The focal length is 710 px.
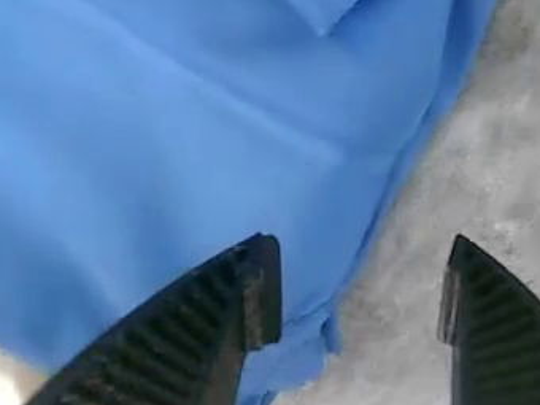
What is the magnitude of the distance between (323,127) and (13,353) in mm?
125

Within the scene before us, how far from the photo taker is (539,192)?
0.166 m

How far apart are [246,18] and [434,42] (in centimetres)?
4.0

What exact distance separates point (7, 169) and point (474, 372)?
136mm

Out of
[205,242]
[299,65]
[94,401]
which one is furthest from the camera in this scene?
[205,242]

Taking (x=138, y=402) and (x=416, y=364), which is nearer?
(x=138, y=402)

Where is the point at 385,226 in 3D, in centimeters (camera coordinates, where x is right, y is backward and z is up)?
(2.9, -18.0, -0.6)

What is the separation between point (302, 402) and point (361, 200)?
82mm

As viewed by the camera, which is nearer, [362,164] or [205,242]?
[362,164]

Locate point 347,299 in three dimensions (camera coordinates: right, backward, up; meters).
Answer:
(0.021, -0.197, -0.026)

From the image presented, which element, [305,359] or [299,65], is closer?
[299,65]

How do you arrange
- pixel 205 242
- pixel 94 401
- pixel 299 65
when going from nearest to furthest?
pixel 94 401, pixel 299 65, pixel 205 242

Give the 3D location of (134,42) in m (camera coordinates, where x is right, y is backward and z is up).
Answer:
(-0.030, -0.160, 0.036)

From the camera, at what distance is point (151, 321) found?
10.6cm

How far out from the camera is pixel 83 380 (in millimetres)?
95

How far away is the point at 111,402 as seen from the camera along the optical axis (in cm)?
9.3

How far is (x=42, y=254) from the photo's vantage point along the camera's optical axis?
206 mm

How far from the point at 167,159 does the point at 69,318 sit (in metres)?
0.068

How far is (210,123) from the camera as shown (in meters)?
0.170

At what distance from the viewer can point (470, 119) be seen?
0.515 ft

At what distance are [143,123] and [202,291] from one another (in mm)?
71

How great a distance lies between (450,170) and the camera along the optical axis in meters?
0.166

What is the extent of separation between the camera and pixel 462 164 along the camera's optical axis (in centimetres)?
16.5
